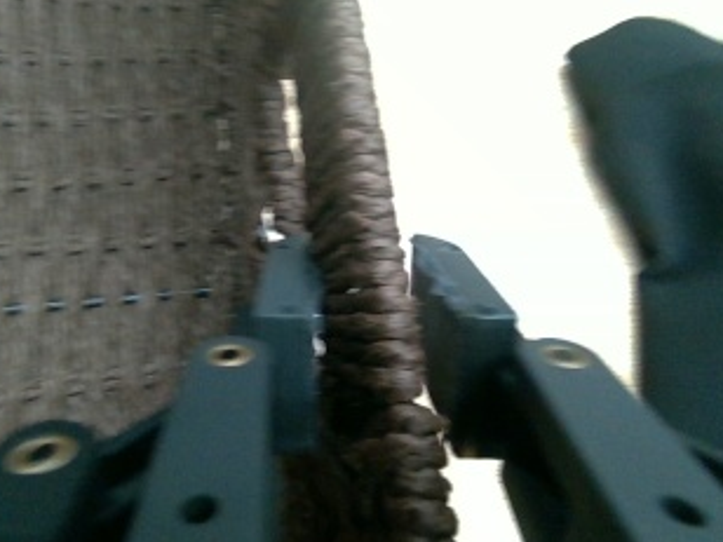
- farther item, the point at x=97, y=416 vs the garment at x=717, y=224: The garment at x=717, y=224
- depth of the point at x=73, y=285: 17.4 cm
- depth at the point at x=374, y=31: 23.8 cm
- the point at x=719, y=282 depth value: 25.7 cm
